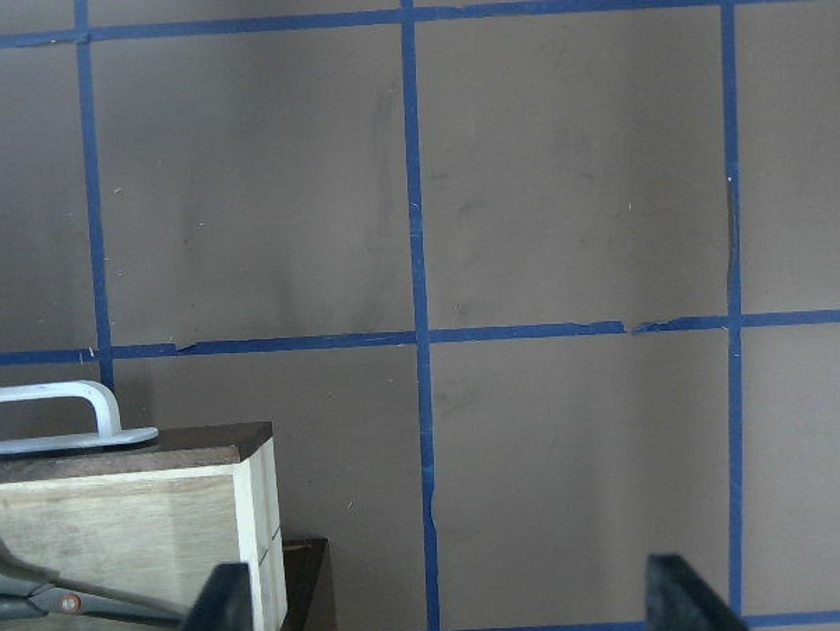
- how far left or right do the fingers have to go to be in line with the handle located at (84, 390)
Options: right by 20.0 centimeters | left by 20.0 centimeters
- left by 20.0 centimeters
- Ignoring left-right and up-down, how far ahead of the fingers along the tool axis is the handle located at (84, 390)?
Options: 71.8 centimeters | 40.3 centimeters | 22.6 centimeters
- 22.6 centimeters
- How much do I need to move up or down, in my own frame, to center the gripper on the handle located at (84, 390)?
- up by 0.3 centimeters
